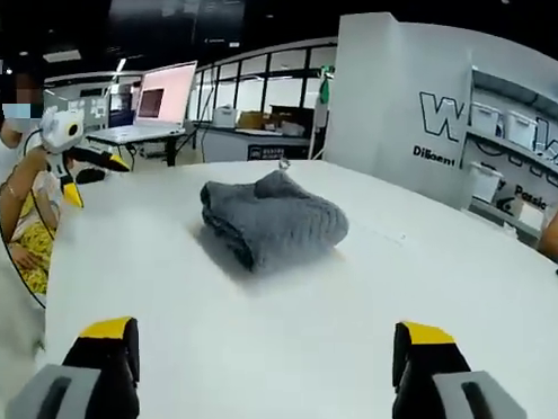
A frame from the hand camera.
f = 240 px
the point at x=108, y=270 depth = 24.5 cm
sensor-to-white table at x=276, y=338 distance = 20.9 cm
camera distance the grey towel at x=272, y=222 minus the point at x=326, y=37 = -273.2 cm
